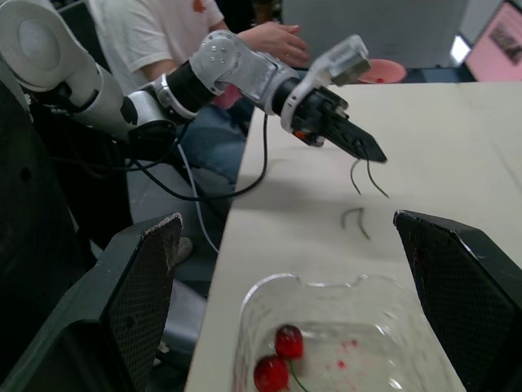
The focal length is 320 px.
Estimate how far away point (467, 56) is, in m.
0.97
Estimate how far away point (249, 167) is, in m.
0.51
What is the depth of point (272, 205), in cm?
44.9
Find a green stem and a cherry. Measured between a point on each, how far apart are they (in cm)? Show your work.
Green stem: pixel (290, 363), depth ≈ 30.6 cm
Cherry: pixel (271, 373), depth ≈ 28.7 cm
Gap in the image plane ≈ 1.9 cm
Depth gap = 30.6 − 28.7 = 1.9 cm
Straight-line distance = √(gap in the image plane² + depth gap²) = √(1.9² + 1.9²) = 2.7 cm
